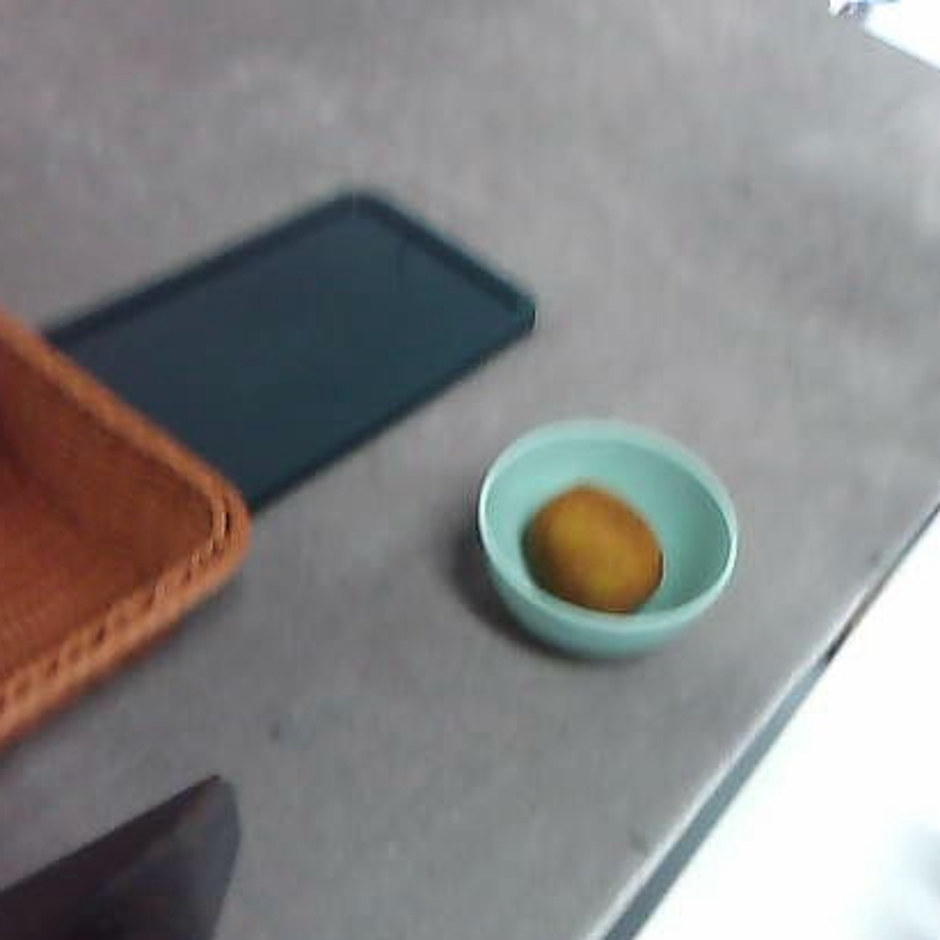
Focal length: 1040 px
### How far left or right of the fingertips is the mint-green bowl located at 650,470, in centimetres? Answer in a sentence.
The lateral offset of the mint-green bowl located at 650,470 from the gripper fingertips is 1.1 centimetres to the right.

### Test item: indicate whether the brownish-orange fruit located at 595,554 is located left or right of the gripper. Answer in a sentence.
In the photo, the brownish-orange fruit located at 595,554 is found to the left of the gripper.

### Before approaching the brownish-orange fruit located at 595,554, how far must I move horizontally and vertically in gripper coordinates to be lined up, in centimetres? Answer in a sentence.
Aligning the claw with the brownish-orange fruit located at 595,554 in gripper coordinates takes 1.5 centimetres to the left and 9.8 centimetres down.

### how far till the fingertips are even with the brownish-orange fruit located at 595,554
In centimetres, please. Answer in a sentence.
The forward offset of the brownish-orange fruit located at 595,554 from the gripper's fingertips along the gripper's pointing direction is 34.1 centimetres.

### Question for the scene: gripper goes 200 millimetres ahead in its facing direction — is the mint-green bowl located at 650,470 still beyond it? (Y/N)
Y

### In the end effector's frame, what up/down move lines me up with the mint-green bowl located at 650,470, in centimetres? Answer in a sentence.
The gripper's vertical error to the mint-green bowl located at 650,470, expressed in its own frame, is 7.2 centimetres down.

